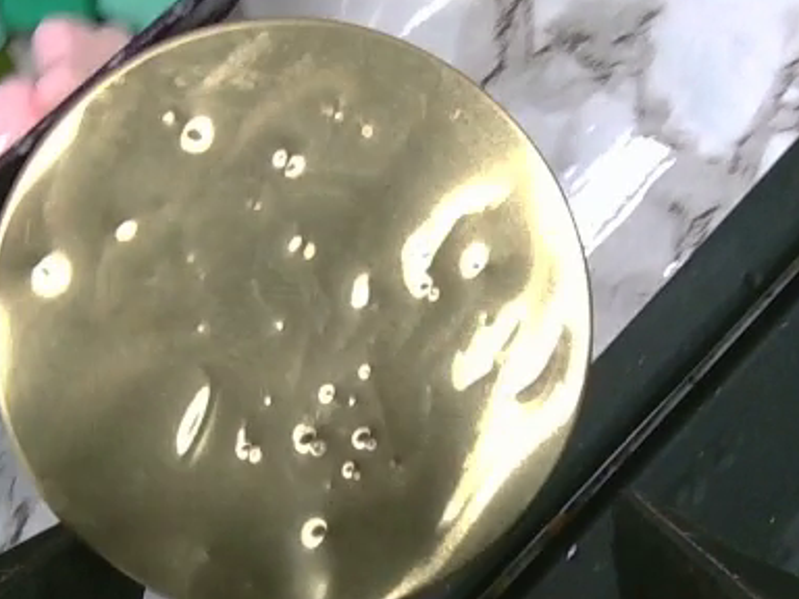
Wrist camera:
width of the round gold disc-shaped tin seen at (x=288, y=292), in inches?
2.9 in
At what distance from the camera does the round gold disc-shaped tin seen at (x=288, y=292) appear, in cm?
Roughly 10.2 cm.
